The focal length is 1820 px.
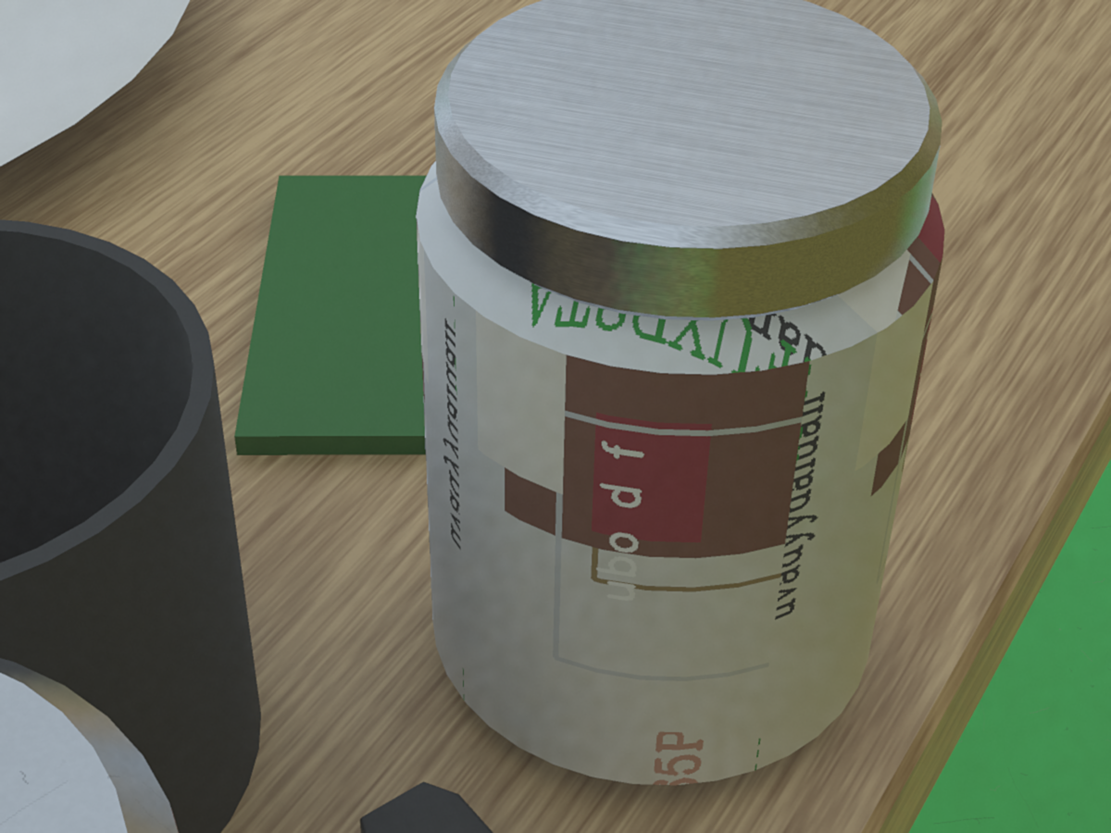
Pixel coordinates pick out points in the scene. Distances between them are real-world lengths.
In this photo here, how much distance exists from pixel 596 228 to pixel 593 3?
0.058m

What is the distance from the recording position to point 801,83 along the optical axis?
259 millimetres

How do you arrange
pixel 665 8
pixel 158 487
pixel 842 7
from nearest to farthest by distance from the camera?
pixel 158 487 → pixel 665 8 → pixel 842 7

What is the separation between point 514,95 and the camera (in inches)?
10.05

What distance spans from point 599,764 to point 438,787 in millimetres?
26

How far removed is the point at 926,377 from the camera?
15.23 inches

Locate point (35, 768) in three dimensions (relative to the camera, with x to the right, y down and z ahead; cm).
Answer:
(-4.3, 2.9, 15.0)

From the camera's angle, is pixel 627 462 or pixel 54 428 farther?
pixel 54 428

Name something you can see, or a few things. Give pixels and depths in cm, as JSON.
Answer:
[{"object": "jar", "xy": [670, 372], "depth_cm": 24.0}]

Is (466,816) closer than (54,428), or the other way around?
(466,816)

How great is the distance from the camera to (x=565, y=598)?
10.74 inches

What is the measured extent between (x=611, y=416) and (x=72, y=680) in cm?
8.1

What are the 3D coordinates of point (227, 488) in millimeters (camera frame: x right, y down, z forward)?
(-49, 11, 274)

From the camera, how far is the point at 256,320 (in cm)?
39.0

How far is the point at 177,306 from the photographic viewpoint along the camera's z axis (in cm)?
27.4

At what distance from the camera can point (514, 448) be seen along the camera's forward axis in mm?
260

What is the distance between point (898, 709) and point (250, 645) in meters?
0.112

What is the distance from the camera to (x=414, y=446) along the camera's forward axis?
36.4 centimetres
